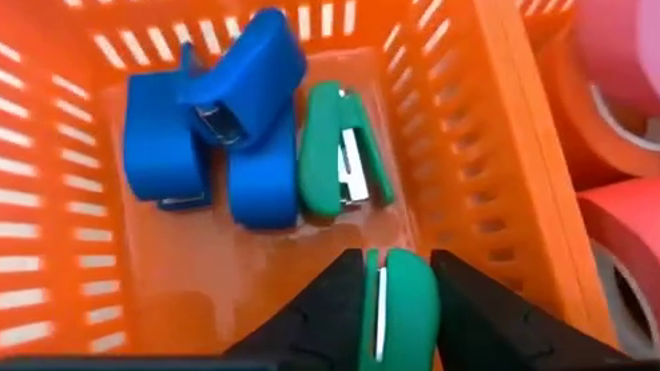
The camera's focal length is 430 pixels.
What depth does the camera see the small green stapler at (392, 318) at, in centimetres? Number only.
8.0
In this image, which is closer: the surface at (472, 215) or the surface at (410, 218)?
surface at (472, 215)
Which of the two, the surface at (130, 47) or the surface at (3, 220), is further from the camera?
surface at (130, 47)
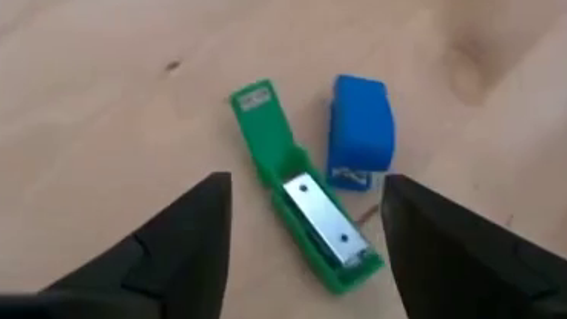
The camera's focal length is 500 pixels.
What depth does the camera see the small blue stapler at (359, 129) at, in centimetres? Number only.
15.9
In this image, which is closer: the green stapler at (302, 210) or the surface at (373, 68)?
green stapler at (302, 210)
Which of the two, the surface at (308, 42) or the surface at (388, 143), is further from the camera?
surface at (308, 42)
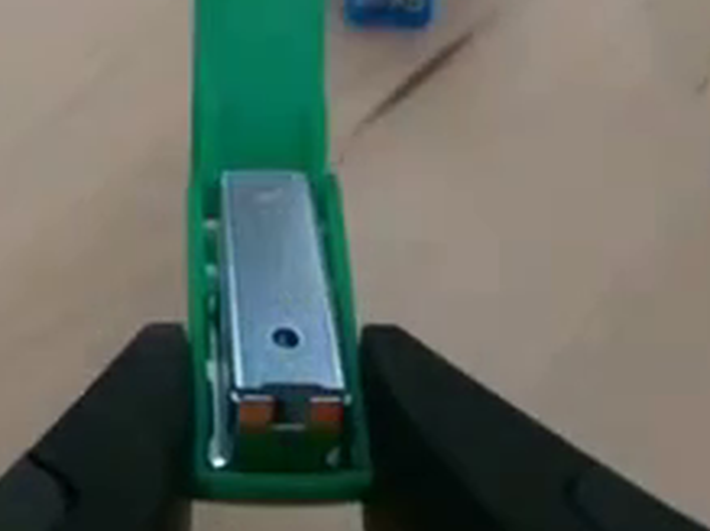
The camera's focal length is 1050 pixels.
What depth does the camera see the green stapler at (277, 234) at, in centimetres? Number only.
10.8
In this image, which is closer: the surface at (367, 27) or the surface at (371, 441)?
surface at (371, 441)
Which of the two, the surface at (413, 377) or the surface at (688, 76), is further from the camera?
surface at (688, 76)
